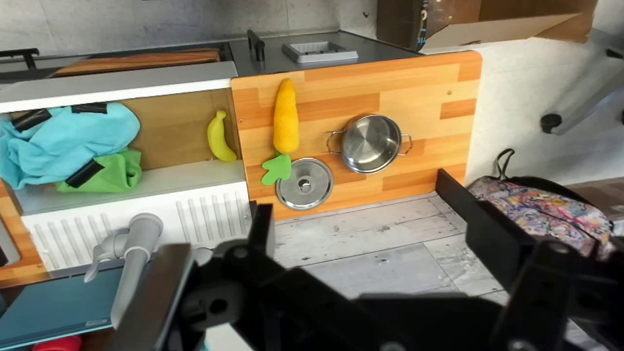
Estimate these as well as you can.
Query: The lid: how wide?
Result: Roughly 95 millimeters.
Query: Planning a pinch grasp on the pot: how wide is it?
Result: Roughly 98 millimeters.
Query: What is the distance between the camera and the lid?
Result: Roughly 601 millimeters.
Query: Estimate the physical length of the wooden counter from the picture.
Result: Roughly 396 millimeters.
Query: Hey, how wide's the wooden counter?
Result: Roughly 239 millimeters.
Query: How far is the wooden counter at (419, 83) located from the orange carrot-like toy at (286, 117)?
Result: Roughly 224 millimeters.
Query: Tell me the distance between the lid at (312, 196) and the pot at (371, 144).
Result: Roughly 131 millimeters.
